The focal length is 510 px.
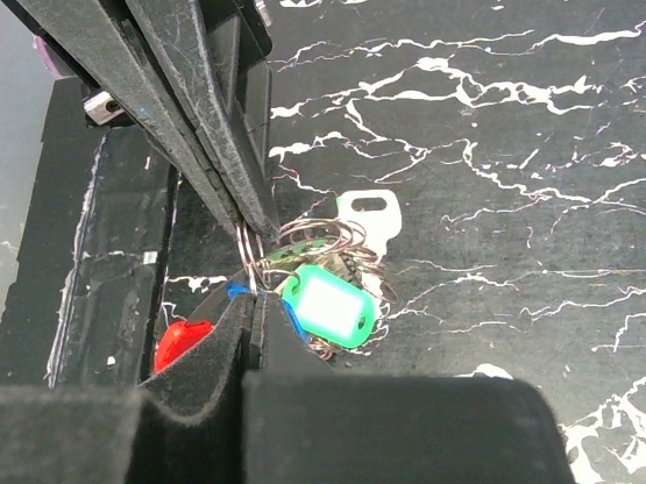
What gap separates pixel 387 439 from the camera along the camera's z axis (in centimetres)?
3.2

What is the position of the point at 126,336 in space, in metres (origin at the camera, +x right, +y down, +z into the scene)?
(-0.133, 0.064, 0.330)

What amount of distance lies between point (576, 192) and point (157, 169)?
0.28 meters

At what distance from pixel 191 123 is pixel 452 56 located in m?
0.27

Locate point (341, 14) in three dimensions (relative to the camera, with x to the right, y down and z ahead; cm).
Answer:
(1.4, -17.7, 39.4)

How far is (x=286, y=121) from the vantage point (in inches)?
14.43

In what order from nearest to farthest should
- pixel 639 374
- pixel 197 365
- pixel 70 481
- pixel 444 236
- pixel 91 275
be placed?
1. pixel 70 481
2. pixel 197 365
3. pixel 639 374
4. pixel 444 236
5. pixel 91 275

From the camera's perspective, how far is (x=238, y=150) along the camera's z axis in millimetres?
143

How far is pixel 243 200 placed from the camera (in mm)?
145

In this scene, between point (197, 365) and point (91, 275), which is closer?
point (197, 365)

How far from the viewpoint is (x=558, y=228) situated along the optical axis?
0.999 ft

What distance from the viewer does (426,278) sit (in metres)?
0.31

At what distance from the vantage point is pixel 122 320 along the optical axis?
0.34m

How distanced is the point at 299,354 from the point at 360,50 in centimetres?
32.8

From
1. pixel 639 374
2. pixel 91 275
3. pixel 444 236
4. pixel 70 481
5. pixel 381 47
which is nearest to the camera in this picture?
pixel 70 481

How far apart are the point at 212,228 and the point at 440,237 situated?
0.15 meters

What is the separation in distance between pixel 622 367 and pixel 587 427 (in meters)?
0.04

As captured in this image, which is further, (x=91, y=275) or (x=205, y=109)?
(x=91, y=275)

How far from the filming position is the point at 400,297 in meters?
0.31

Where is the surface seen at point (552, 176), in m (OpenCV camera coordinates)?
(0.138, -0.040, 0.317)

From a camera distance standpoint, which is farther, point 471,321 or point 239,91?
point 471,321

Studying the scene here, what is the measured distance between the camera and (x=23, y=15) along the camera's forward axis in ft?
0.46

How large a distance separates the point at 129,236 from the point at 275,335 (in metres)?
0.29
